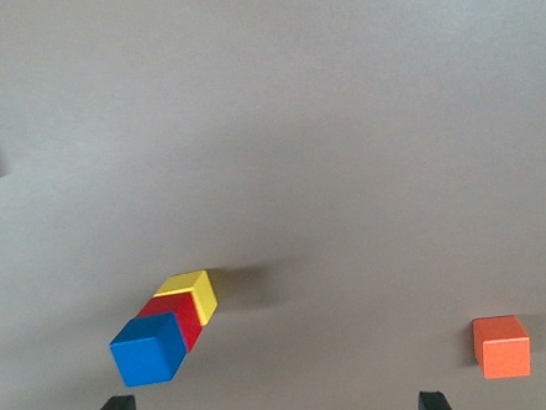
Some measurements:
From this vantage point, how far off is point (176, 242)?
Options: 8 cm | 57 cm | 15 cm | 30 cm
57 cm
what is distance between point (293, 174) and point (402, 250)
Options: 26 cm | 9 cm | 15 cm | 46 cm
15 cm
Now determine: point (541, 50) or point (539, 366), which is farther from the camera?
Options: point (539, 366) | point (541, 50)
point (539, 366)
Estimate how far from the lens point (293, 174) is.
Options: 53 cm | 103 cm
53 cm
